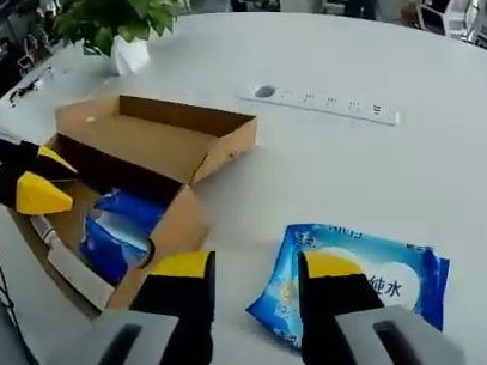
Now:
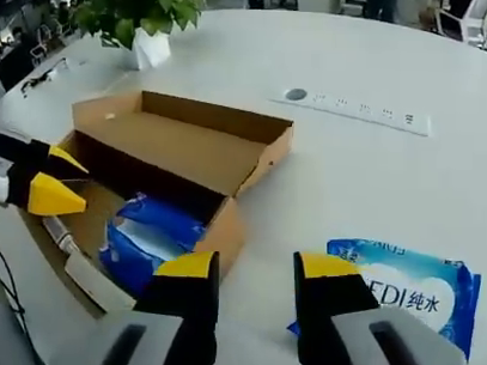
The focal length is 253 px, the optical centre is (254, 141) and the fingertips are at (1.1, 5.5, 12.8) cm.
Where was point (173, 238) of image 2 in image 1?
[141, 225]
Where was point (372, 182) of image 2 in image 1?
[336, 171]
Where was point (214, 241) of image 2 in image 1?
[171, 225]
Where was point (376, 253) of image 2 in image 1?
[331, 237]
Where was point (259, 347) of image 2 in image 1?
[234, 337]
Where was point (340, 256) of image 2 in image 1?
[296, 241]
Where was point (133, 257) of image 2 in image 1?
[106, 244]
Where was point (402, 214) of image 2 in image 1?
[366, 201]
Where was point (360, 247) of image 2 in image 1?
[316, 231]
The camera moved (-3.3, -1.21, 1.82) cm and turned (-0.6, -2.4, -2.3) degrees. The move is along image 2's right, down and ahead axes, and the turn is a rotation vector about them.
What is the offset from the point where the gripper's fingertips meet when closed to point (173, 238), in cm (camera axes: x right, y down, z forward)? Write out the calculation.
Same point in image 1: (141, 225)
Lens distortion: too large to triangulate
Depth ≈ 22.0 cm
Right of the camera ≈ -7.7 cm
Down from the camera ≈ 9.3 cm
Offset = (right, down, depth) − fingertips = (-7.7, 9.3, 22.0) − (1.1, 5.5, 12.8) = (-8.8, 3.8, 9.2) cm
Is that point where the fingertips would close? no
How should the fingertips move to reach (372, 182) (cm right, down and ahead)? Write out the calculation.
Same point in image 1: (336, 171)
Lens distortion: too large to triangulate
Depth ≈ 29.9 cm
Right of the camera ≈ 15.3 cm
Down from the camera ≈ 5.3 cm
Offset = (right, down, depth) − fingertips = (15.3, 5.3, 29.9) − (1.1, 5.5, 12.8) = (14.2, -0.2, 17.1) cm
Is that point where the fingertips would close? no
